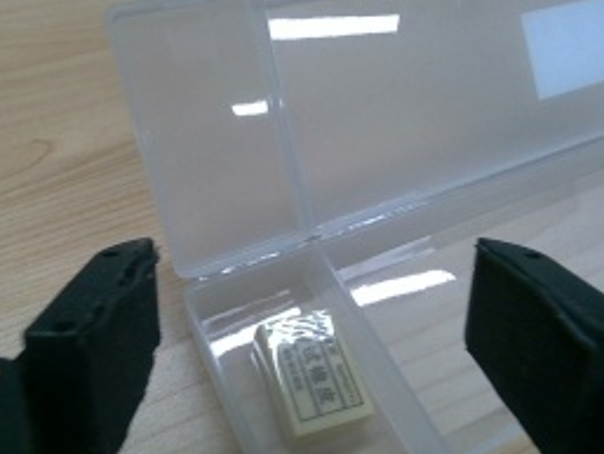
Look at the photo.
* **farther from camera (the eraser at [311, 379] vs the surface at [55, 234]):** The surface at [55, 234].
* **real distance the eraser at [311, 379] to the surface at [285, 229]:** 44 millimetres.
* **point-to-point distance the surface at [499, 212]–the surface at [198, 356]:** 126 millimetres.
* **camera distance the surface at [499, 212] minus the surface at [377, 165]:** 35 millimetres.
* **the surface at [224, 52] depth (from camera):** 137 millimetres.
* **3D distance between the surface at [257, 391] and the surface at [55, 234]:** 85 millimetres.
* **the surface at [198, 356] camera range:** 146 millimetres.
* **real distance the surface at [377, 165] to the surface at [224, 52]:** 59 millimetres.
